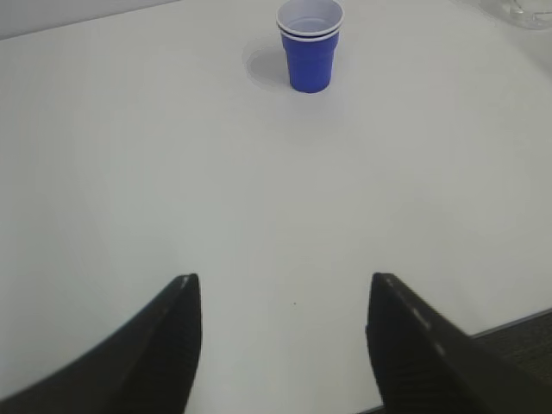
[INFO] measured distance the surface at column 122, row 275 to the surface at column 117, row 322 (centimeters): 4.3
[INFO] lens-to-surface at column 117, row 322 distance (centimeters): 35.7
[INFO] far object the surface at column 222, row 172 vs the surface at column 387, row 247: surface at column 222, row 172
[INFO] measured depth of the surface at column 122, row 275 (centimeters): 38.3
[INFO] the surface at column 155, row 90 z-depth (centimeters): 52.7
